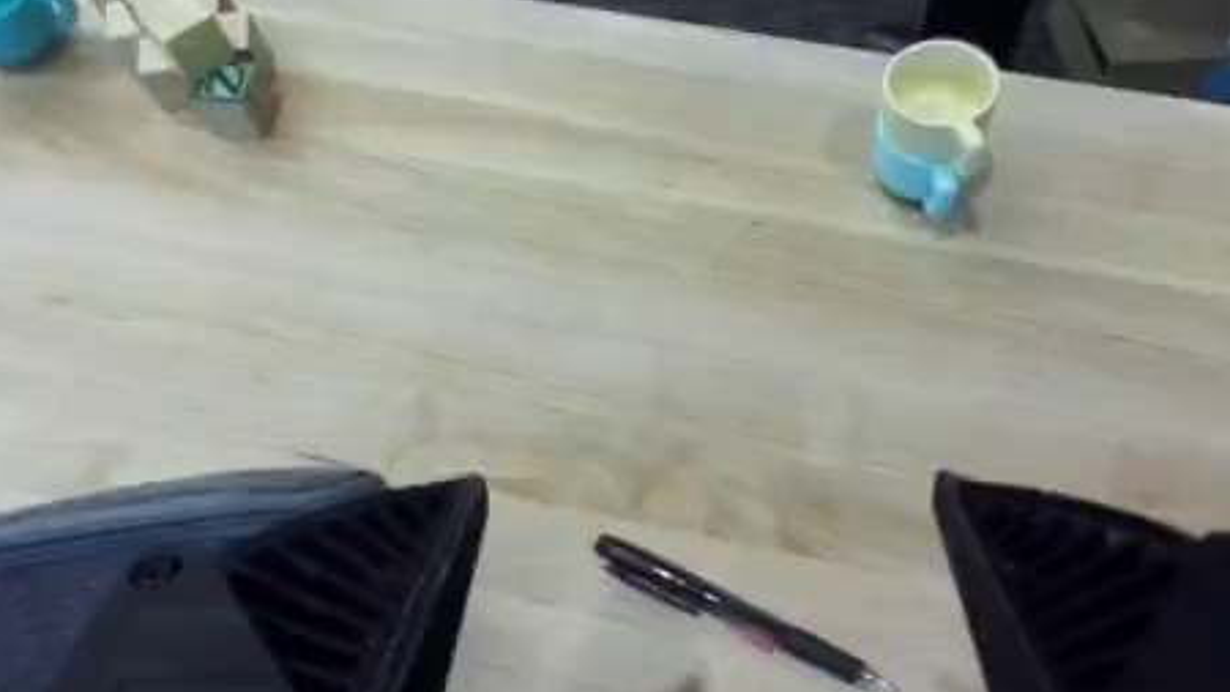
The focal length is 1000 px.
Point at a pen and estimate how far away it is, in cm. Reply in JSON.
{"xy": [635, 564], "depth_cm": 44.1}
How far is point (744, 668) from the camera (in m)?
0.429
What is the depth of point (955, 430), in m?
0.479
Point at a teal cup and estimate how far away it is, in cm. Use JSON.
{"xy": [4, 6], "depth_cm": 58.4}
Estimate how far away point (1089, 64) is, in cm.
167.1
